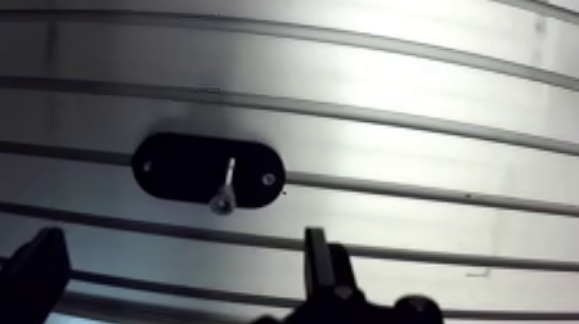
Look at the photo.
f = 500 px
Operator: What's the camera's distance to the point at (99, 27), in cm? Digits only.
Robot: 31.0
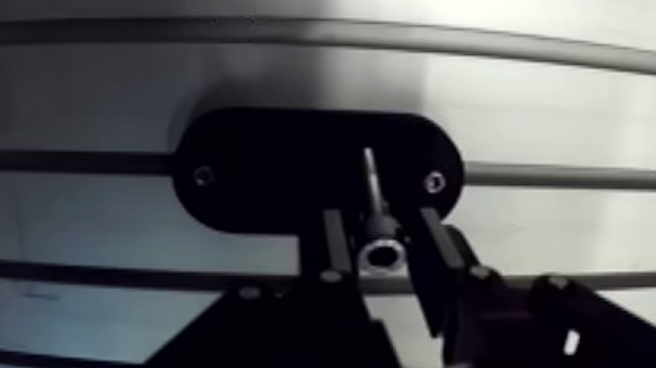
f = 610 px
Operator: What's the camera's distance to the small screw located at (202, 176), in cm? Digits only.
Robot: 20.8
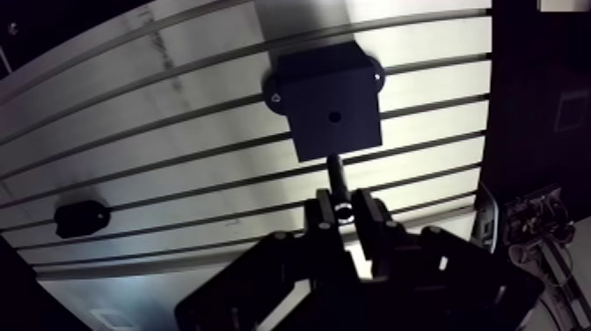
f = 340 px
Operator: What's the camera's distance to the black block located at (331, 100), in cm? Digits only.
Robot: 25.5
